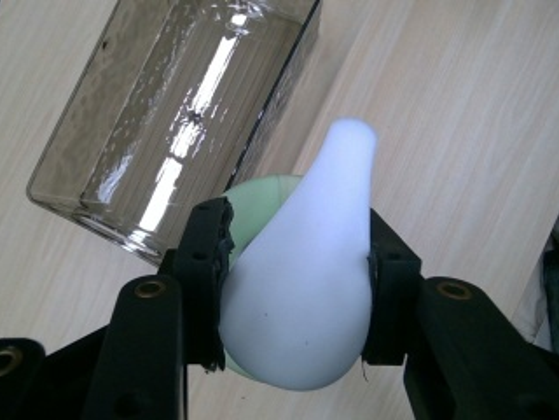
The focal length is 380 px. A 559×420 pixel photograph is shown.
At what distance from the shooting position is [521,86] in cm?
36.2

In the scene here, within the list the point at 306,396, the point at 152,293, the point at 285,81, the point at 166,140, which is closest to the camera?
the point at 152,293

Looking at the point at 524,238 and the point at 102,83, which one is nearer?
the point at 102,83

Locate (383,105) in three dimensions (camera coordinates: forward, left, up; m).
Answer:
(0.364, -0.096, 0.098)

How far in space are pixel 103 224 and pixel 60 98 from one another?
0.499ft

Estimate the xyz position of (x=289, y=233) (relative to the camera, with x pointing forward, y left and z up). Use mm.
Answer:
(90, -2, -6)

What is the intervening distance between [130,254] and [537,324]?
0.381m

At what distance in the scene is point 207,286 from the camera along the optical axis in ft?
0.253

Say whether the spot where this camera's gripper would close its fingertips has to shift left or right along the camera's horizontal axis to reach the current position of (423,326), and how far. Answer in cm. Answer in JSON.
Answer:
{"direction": "right", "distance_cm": 2.6}

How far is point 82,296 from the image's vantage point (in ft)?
1.180

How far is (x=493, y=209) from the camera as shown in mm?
354

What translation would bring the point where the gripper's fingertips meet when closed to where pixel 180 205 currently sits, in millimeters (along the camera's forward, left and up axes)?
(251, 97, 11)

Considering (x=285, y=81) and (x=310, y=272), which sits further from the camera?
(x=285, y=81)

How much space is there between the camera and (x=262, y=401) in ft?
1.133

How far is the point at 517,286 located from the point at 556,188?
0.303ft

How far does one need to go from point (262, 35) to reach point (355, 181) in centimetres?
32.4

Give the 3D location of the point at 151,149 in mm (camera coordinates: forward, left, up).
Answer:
(368, 129, 60)

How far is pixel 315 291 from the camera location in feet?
0.273

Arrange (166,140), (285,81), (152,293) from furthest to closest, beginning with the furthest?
(166,140) → (285,81) → (152,293)

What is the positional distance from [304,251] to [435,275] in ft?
0.979

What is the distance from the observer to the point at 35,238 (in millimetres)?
366

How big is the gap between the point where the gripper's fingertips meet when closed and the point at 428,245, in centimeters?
27.5

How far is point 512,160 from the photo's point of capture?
0.357 metres

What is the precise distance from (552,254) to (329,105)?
246mm

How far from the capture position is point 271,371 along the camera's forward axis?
0.269ft

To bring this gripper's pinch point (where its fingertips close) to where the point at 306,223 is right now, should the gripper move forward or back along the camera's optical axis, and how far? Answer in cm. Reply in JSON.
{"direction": "back", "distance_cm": 2.2}

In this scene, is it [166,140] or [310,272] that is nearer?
[310,272]
